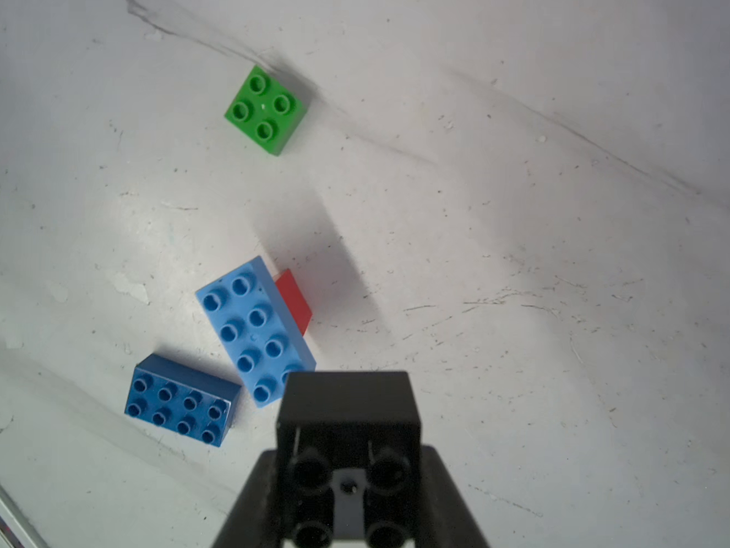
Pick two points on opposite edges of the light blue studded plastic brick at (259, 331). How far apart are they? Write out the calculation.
True size ≈ 3.6 cm
Edge pixels: (225, 350), (291, 315)
Size in the image = sqrt((291 - 225)^2 + (350 - 315)^2) = 75 px
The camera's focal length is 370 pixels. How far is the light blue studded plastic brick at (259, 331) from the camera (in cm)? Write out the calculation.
Distance = focal length * true size / size in the image = 370 * 3.6 / 75 = 17.8 cm
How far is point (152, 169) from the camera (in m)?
0.228
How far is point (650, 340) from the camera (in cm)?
23.0
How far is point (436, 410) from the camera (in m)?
0.245
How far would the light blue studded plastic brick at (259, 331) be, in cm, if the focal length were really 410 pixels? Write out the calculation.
Distance = focal length * true size / size in the image = 410 * 3.6 / 75 = 19.7 cm
